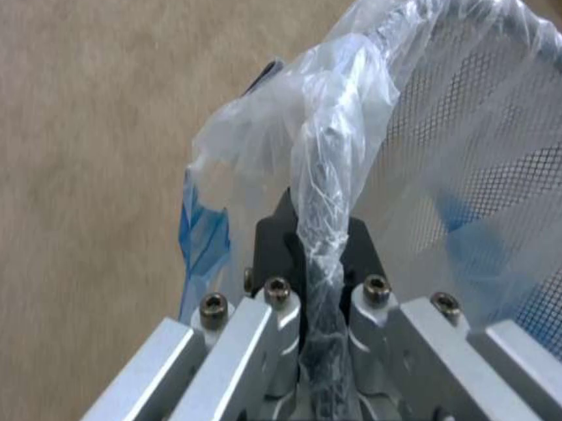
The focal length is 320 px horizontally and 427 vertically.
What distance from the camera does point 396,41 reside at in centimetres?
12.9

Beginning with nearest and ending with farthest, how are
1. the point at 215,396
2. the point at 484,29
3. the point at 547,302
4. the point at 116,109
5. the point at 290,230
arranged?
1. the point at 215,396
2. the point at 290,230
3. the point at 484,29
4. the point at 547,302
5. the point at 116,109

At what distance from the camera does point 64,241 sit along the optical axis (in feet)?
1.26

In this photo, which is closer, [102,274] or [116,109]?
[102,274]

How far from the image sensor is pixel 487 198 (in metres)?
0.21

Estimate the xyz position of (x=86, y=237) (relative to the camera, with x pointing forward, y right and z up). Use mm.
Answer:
(394, -247, -26)

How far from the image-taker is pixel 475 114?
0.18m

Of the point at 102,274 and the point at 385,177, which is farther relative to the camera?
the point at 102,274

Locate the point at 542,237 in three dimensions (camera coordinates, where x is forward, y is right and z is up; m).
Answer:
(0.195, 0.162, -0.013)

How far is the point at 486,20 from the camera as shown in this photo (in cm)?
15.0

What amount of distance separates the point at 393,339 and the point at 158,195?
1.356 ft

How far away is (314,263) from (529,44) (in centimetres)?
14.5

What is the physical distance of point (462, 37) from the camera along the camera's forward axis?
0.509 feet

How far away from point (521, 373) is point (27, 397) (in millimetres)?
432

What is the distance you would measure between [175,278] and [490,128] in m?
0.37

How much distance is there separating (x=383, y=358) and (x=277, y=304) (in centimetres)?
3.3

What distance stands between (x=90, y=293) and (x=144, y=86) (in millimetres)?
248

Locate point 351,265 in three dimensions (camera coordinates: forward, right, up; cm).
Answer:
(10.6, 2.4, -1.4)

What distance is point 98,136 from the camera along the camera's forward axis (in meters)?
0.44

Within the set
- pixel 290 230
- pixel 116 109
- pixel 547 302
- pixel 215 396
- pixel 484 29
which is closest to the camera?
pixel 215 396

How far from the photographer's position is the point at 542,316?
0.20 metres

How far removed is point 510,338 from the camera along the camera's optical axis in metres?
0.08

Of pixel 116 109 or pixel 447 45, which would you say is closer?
pixel 447 45
